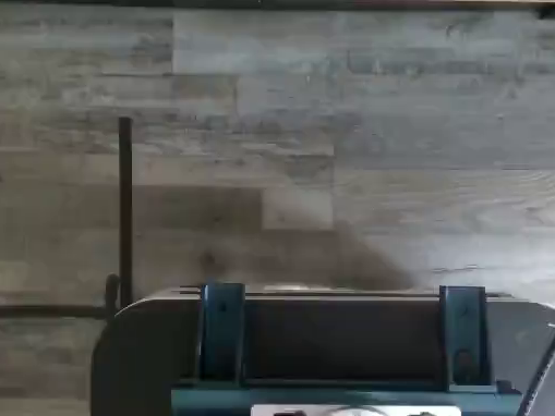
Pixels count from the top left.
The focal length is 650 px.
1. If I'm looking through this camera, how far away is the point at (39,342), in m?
1.023 m
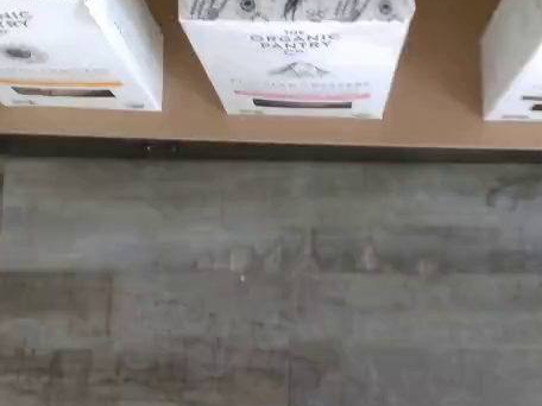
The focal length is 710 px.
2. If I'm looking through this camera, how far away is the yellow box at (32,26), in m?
0.418 m
